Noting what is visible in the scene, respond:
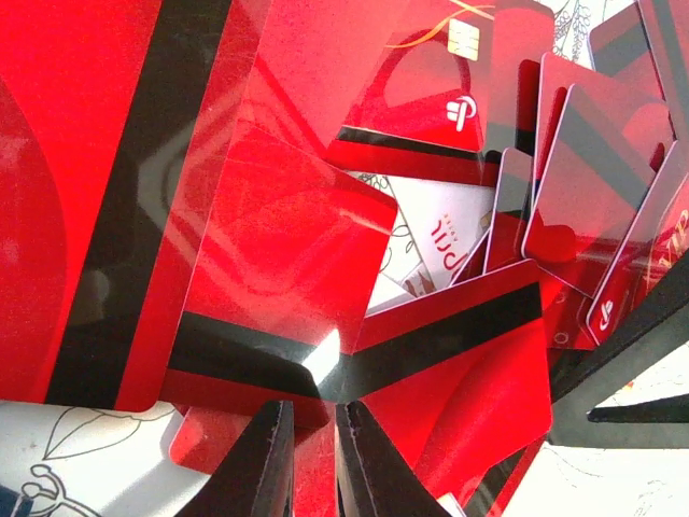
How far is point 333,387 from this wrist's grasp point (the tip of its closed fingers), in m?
0.011

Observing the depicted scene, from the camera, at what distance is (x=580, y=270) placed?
157mm

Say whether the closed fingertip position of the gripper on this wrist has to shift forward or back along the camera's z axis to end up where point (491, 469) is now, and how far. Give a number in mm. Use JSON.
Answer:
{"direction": "forward", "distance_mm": 42}

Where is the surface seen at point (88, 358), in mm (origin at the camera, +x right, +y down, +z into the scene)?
(-43, 17, 75)

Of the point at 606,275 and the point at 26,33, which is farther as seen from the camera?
the point at 606,275

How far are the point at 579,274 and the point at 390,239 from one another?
79 mm

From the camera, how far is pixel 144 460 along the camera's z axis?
0.085 metres

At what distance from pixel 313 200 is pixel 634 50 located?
0.144 metres

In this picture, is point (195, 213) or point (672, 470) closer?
point (195, 213)

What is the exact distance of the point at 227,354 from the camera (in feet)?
0.292

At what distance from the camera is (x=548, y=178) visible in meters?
0.142

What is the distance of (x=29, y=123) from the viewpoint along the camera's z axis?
0.220 feet

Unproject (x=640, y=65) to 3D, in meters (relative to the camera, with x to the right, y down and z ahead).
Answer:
(0.104, -0.068, 0.172)

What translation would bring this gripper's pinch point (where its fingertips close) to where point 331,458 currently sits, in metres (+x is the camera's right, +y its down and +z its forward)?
(0.003, 0.011, 0.010)

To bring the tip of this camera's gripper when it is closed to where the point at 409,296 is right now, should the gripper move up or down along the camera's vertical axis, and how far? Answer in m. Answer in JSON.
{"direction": "up", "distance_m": 0.025}

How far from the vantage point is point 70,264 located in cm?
7.2

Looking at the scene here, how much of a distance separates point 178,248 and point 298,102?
3.8cm

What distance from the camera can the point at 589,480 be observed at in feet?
0.597

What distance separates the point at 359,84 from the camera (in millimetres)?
102

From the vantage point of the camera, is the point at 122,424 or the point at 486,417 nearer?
the point at 122,424

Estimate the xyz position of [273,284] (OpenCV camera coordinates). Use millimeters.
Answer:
(-14, 5, 93)

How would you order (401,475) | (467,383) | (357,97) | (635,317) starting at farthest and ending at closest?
1. (635,317)
2. (467,383)
3. (357,97)
4. (401,475)

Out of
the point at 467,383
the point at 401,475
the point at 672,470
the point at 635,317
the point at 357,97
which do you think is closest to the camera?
the point at 401,475

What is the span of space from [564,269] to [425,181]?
0.208 ft

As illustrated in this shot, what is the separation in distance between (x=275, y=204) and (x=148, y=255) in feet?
0.086

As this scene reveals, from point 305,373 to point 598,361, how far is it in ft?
0.320

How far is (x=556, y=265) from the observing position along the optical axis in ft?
0.486
